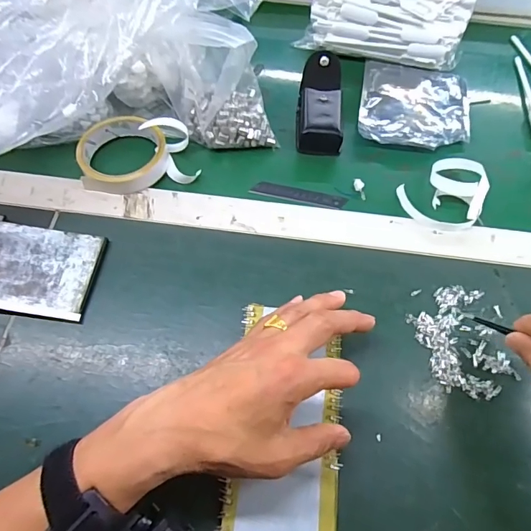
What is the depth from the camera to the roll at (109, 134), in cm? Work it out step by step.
Edges: (75, 154), (168, 154)
True span parallel to the image plane ≈ 9.9 cm
Apparent span = 168 - 75 = 93 px
Focal length ≈ 420 px
Depth = focal length × true span / apparent span = 420 × 9.9 / 93 = 44.7 cm
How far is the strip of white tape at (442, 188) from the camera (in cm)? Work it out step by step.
Edges: (395, 191), (488, 191)
True span parallel to the image plane ≈ 9.6 cm
Apparent span = 488 - 395 = 93 px
Depth = focal length × true span / apparent span = 420 × 9.6 / 93 = 43.4 cm
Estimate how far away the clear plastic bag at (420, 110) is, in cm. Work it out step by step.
Edges: (359, 106), (469, 106)
True span parallel to the image plane ≈ 13.0 cm
Apparent span = 469 - 359 = 110 px
Depth = focal length × true span / apparent span = 420 × 13.0 / 110 = 49.6 cm
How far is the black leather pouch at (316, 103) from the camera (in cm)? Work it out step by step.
Edges: (319, 51), (319, 155)
True span parallel to the image plane ≈ 12.1 cm
Apparent span = 155 - 51 = 104 px
Depth = focal length × true span / apparent span = 420 × 12.1 / 104 = 48.9 cm
